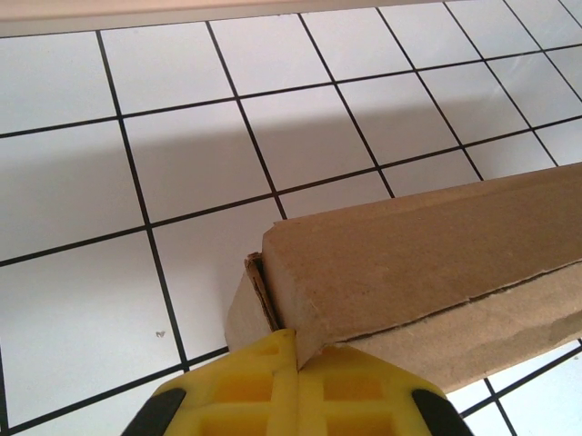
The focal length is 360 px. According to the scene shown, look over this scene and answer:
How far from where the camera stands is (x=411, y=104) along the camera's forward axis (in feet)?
1.19

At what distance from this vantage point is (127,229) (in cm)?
25.6

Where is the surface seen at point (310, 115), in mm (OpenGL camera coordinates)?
(20, 96, -330)

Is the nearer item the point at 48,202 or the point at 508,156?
the point at 48,202

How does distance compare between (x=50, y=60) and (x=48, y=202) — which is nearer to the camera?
(x=48, y=202)

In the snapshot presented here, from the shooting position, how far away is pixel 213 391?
0.07 metres

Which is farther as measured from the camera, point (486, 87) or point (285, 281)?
point (486, 87)

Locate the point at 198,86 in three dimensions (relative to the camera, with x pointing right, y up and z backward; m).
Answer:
(-0.080, 0.118, -0.318)

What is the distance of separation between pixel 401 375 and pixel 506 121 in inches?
15.73

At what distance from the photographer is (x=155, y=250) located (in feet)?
0.83

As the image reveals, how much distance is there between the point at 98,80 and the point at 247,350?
0.30m

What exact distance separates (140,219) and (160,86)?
125 millimetres

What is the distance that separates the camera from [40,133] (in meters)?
0.27

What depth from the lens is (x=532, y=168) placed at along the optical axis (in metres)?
0.36

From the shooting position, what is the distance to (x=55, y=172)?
26.2 cm

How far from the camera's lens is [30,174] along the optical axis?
0.26 metres

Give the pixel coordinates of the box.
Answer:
(427, 264)

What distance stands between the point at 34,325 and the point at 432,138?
0.36 meters
